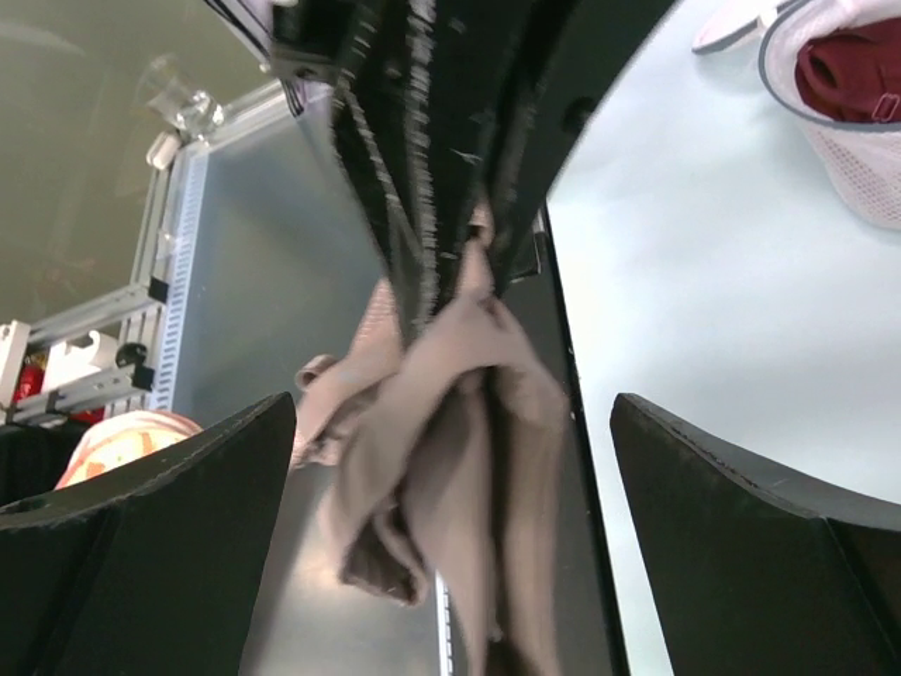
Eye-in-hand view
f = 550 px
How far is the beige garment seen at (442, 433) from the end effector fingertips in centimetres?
About 1.2 centimeters straight-line.
